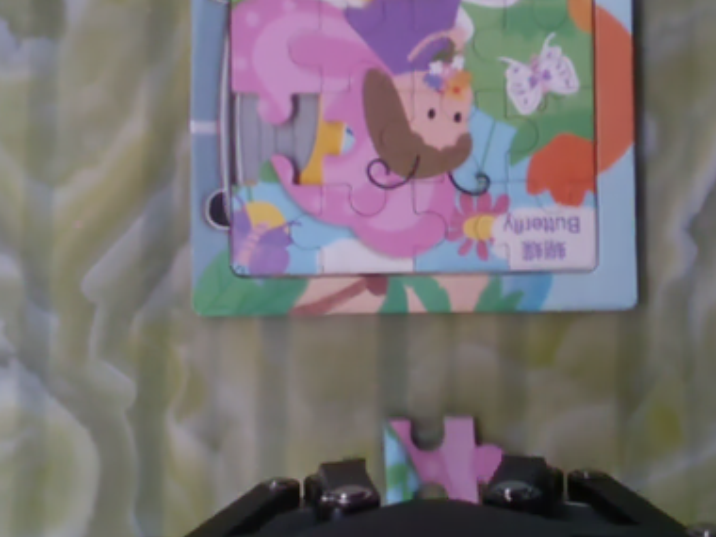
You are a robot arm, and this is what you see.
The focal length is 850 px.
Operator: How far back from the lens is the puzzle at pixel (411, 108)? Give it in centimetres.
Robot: 28.0 centimetres
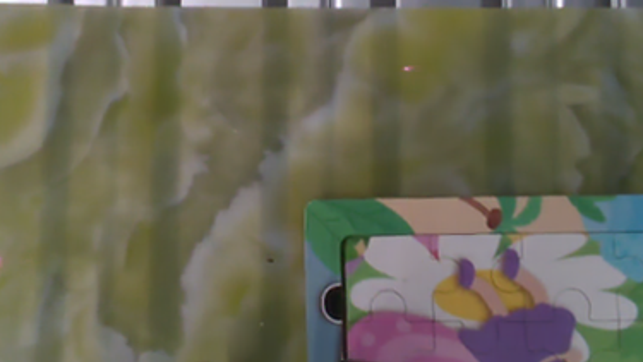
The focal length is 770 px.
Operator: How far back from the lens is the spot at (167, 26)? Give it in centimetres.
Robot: 28.0 centimetres
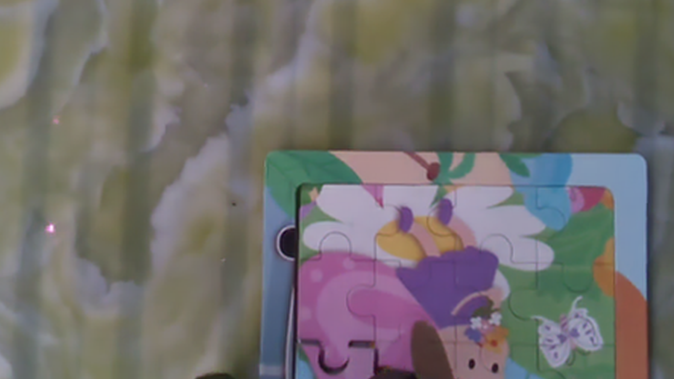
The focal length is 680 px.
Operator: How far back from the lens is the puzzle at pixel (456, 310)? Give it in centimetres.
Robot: 26.2 centimetres
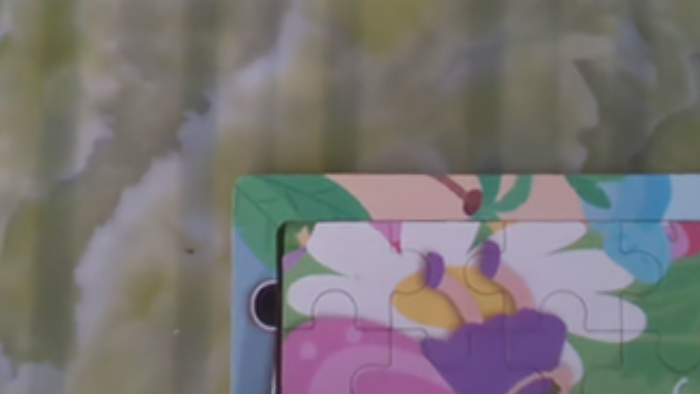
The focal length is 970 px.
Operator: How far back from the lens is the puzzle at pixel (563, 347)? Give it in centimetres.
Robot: 25.9 centimetres
